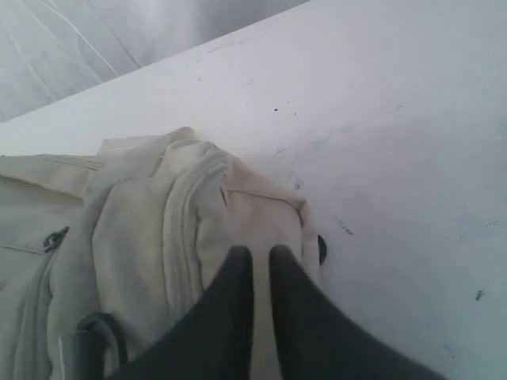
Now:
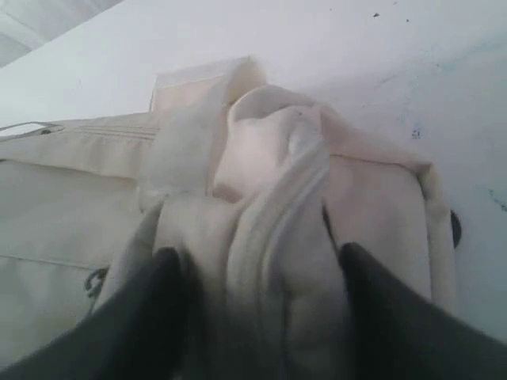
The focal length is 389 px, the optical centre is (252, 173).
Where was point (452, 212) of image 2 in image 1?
[320, 236]
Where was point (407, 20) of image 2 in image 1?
[295, 114]
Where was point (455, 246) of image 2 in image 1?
[321, 260]
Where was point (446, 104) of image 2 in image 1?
[317, 166]
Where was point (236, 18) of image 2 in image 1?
[176, 108]
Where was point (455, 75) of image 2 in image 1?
[323, 149]
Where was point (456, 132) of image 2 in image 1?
[323, 184]
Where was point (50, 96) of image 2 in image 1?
out of view
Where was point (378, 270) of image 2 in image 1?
on the gripper
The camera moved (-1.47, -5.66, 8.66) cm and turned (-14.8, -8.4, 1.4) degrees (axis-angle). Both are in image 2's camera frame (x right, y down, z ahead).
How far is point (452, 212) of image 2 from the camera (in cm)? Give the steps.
Same point in image 1: (320, 236)
Lens distortion: small
Corrected for the turn = (320, 236) rotated by (14.8, 8.4, -1.4) degrees = (381, 133)
Parallax in y = 133 - 212 = -79 px
Pixels from centre = 133 - 173 = -40 px
Depth = (focal length * move down - pixels from centre * move ahead) / parallax = (389 * (-5.66) - (-40) * 8.66) / (-79) = (-2201.74 - (-346.4)) / (-79) = -1855.34 / (-79) = 23.5 cm
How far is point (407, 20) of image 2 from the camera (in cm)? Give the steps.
Same point in image 1: (295, 114)
Lens distortion: small
Corrected for the turn = (295, 114) rotated by (14.8, 8.4, -1.4) degrees = (357, -1)
Parallax in x = 357 - 407 = -50 px
Pixels from centre = 357 - 252 = 105 px
Depth = (focal length * move right - pixels from centre * move ahead) / parallax = (389 * (-1.47) - 105 * 8.66) / (-50) = (-571.83 - 909.3) / (-50) = -1481.13 / (-50) = 29.6 cm
